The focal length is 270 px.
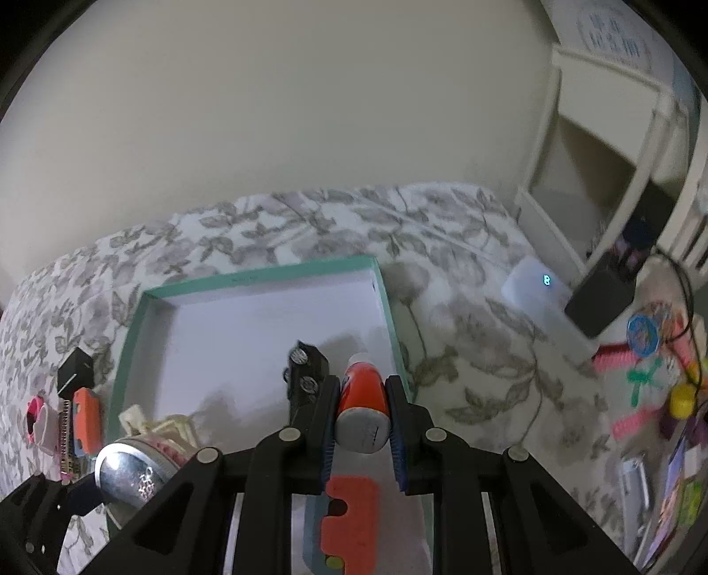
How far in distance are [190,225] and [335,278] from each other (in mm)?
241

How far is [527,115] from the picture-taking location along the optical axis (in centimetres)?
27.4

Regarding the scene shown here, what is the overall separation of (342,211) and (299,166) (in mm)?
104

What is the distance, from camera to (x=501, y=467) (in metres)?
0.065

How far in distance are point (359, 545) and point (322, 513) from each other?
29mm

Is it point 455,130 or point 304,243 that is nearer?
point 304,243

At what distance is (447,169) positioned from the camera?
1.160ft

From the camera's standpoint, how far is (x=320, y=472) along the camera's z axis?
6.9 centimetres

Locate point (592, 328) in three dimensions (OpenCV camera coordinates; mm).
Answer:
(201, 15, 170)

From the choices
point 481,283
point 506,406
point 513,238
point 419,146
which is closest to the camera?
point 506,406

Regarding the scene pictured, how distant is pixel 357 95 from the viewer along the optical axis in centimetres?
26.5

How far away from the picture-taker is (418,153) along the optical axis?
13.10 inches

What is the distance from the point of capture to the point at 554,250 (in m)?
0.317

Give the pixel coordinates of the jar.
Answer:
(132, 475)

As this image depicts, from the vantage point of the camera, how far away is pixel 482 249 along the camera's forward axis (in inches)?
10.90

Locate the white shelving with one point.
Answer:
(598, 177)

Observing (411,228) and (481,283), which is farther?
(411,228)

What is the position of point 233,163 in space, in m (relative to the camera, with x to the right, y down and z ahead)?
(-0.175, -0.208, 0.312)
